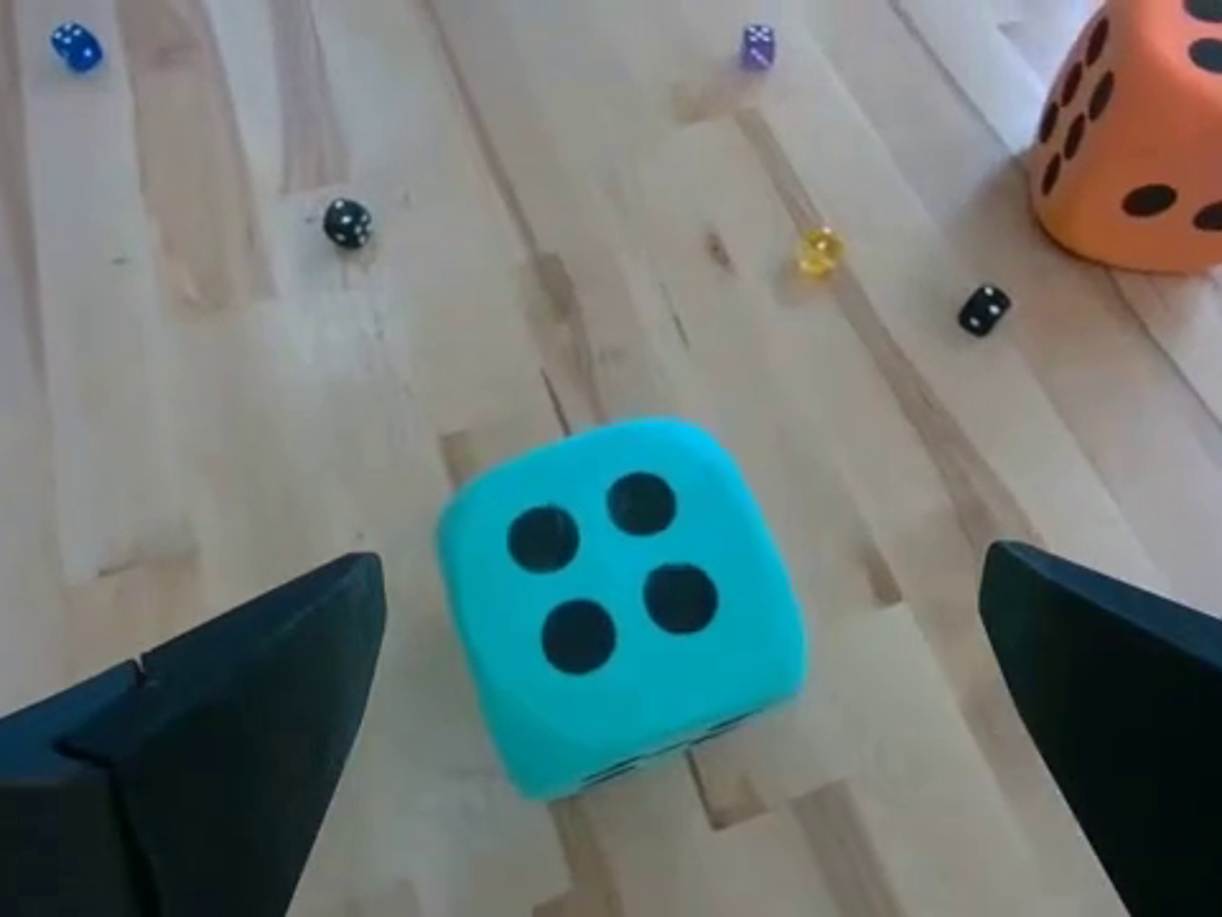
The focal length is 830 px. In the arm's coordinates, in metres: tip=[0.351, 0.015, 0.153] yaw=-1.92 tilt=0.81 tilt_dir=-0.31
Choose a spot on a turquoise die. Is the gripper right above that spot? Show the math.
Turquoise die: pixel (614, 571)
Where the gripper would land: (686, 705)
Offset right in the picture: about -0.016 m
Offset up in the picture: about 0.030 m
Picture right, in the arm's axes = (cos(yaw), sin(yaw)) = (cos(-1.92), sin(-1.92)) = (-0.342, -0.940)
Picture up, in the arm's axes = (-sin(yaw), cos(yaw)) = (0.940, -0.342)
Move = offset right * picture right + offset up * picture up = -0.016 * (-0.342, -0.940) + 0.030 * (0.940, -0.342) = (0.034, 0.005) m
Goal = tip + move = (0.351, 0.015) + (0.034, 0.005) = (0.385, 0.020) m
Length of the move = sqrt(0.034^2 + 0.005^2) = 0.034 m
Lined up (within 0.02 m)? 0.034 >= 0.02, so no
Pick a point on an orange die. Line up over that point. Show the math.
Orange die: pixel (1202, 115)
Where the gripper would land: (686, 705)
Offset right in the picture: about 0.175 m
Offset up in the picture: about 0.187 m
Picture right, in the arm's axes = (cos(yaw), sin(yaw)) = (cos(-1.92), sin(-1.92)) = (-0.342, -0.940)
Picture up, in the arm's axes = (-sin(yaw), cos(yaw)) = (0.940, -0.342)
Move = offset right * picture right + offset up * picture up = 0.175 * (-0.342, -0.940) + 0.187 * (0.940, -0.342) = (0.116, -0.228) m
Goal = tip + move = (0.351, 0.015) + (0.116, -0.228) = (0.467, -0.213) m
Length of the move = sqrt(0.116^2 + (-0.228)^2) = 0.256 m
Lined up before the move (within 0.02 m)? 0.256 >= 0.02, so no
